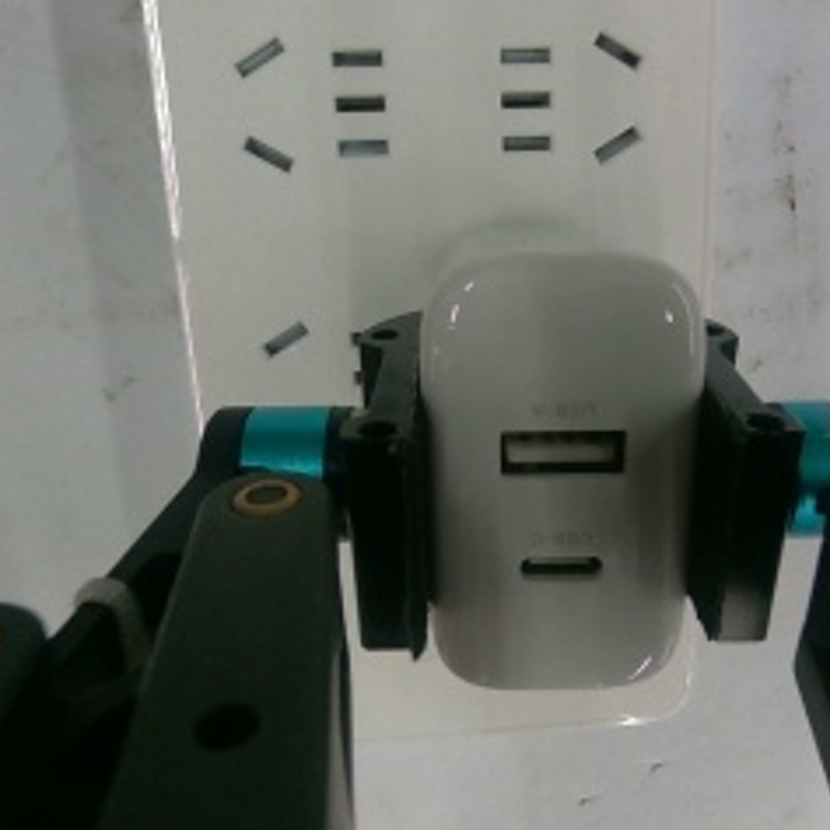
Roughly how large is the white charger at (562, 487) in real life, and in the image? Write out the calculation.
Physical size: about 5.5 cm
Edges: (562, 257), (562, 688)
Apparent size = 688 - 257 = 431 px
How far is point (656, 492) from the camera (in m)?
0.092
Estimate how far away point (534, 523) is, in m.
0.093
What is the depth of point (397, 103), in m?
0.115
